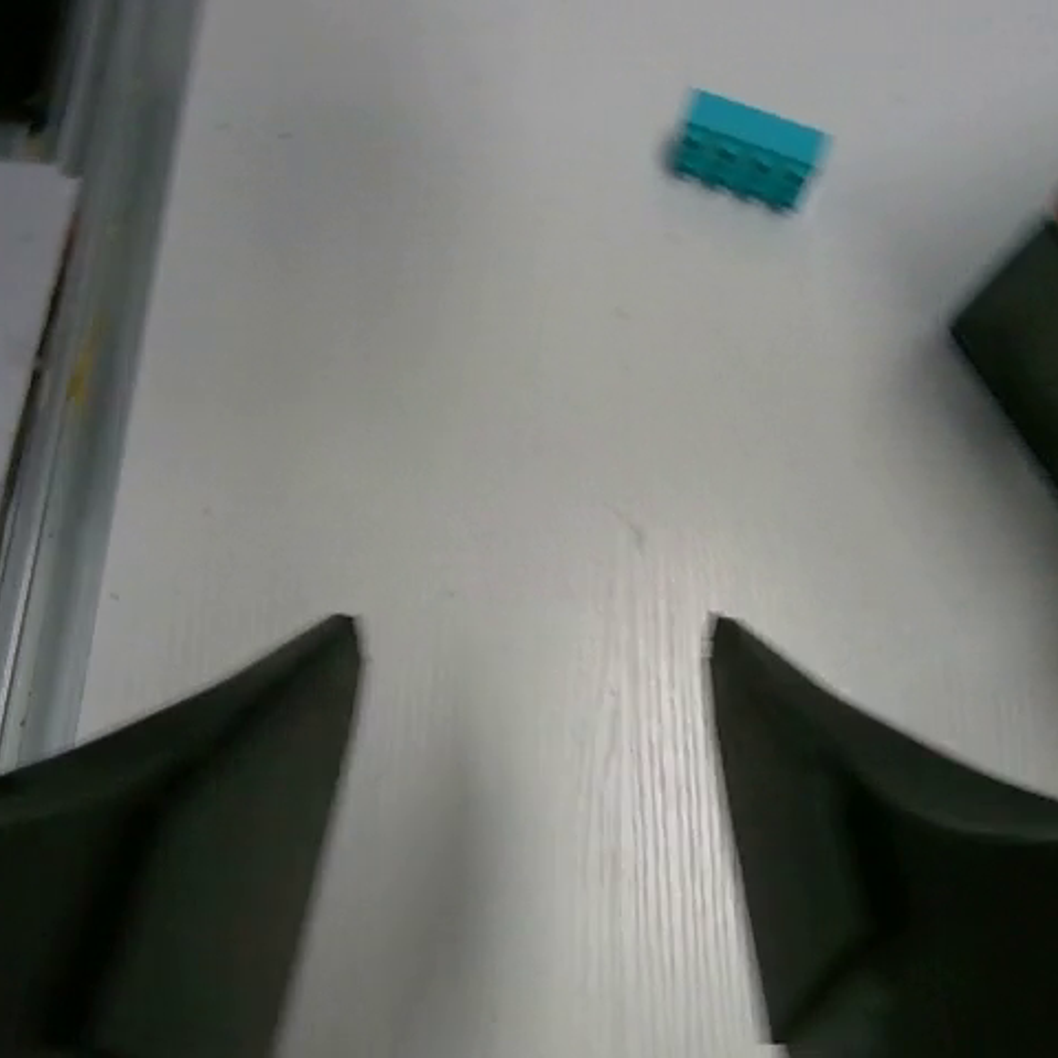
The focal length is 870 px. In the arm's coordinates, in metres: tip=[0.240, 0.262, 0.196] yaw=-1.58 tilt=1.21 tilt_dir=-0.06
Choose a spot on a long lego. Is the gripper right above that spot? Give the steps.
Long lego: pixel (761, 155)
Spot straight below the gripper: (494, 739)
Gap right in the image ≈ 0.108 m
Gap up in the image ≈ 0.248 m
Image right, in the arm's axes = (cos(yaw), sin(yaw)) = (cos(-1.58), sin(-1.58)) = (-0.009, -1.000)
Image up, in the arm's axes = (-sin(yaw), cos(yaw)) = (1.000, -0.009)
Move = gap right × image right + gap up × image up = 0.108 × (-0.009, -1.000) + 0.248 × (1.000, -0.009) = (0.247, -0.110) m
Goal = tip + move = (0.240, 0.262) + (0.247, -0.110) = (0.487, 0.152) m
Distance to move = √(0.247² + (-0.110)²) = 0.270 m
Lined up (within 0.02 m)? 0.270 ≥ 0.02, so no
